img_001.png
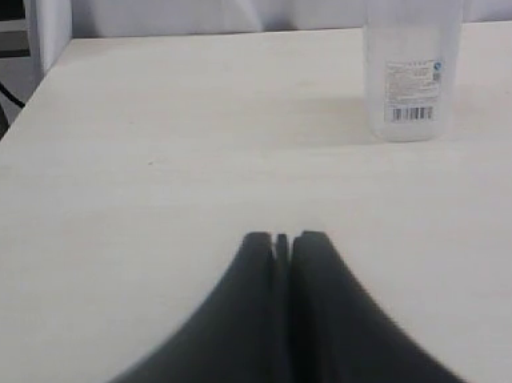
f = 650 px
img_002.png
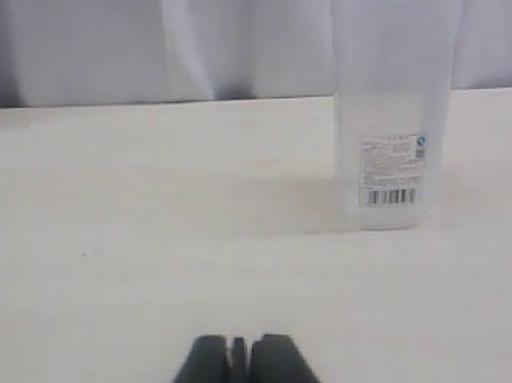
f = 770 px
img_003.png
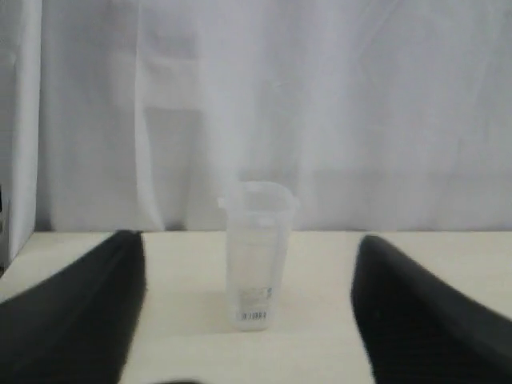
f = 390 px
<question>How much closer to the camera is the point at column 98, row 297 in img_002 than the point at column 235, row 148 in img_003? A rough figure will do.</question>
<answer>156 mm</answer>
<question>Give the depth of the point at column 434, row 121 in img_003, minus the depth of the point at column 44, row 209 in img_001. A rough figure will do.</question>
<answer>173 mm</answer>
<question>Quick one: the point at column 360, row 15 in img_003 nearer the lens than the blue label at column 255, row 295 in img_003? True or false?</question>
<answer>false</answer>
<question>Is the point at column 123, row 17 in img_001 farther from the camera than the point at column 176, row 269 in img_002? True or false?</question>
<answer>true</answer>
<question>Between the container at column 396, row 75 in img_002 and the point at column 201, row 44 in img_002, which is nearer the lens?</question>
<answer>the container at column 396, row 75 in img_002</answer>
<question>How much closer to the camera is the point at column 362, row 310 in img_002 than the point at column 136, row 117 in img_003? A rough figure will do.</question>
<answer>126 mm</answer>
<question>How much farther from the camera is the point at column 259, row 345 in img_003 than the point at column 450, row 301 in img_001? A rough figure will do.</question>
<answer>92 mm</answer>
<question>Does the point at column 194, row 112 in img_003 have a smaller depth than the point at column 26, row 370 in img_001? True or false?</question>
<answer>false</answer>
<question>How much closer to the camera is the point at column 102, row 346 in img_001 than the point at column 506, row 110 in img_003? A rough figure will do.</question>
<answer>280 mm</answer>
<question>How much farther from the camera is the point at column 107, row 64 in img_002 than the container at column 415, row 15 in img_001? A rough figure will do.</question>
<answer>242 mm</answer>
